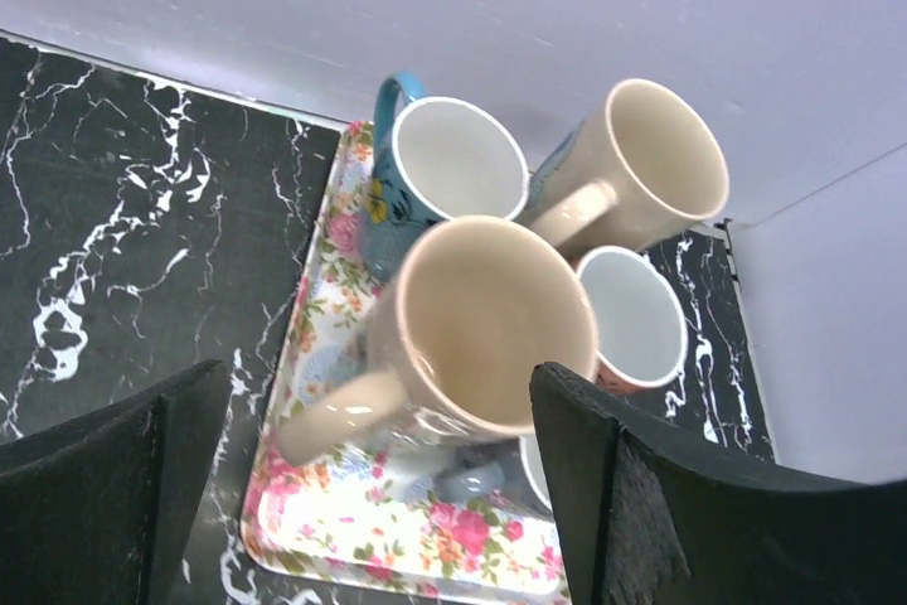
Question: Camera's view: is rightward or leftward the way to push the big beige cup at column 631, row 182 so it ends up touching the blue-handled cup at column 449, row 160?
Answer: leftward

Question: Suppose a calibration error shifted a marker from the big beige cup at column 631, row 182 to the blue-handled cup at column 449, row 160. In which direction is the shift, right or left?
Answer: left

